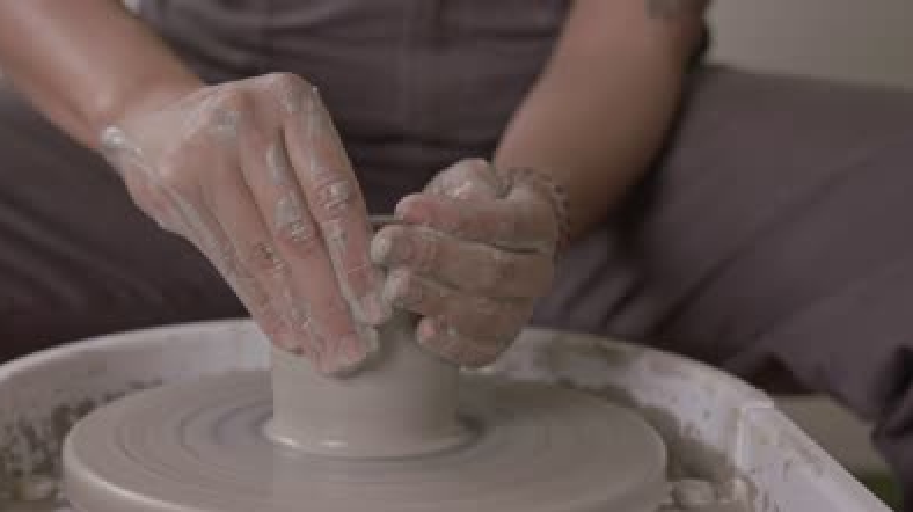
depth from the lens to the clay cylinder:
98.2 cm
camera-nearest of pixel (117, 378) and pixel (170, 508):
pixel (170, 508)
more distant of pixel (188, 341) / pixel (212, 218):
pixel (188, 341)
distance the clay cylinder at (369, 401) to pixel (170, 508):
12.3 cm
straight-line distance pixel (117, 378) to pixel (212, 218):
20.0 cm
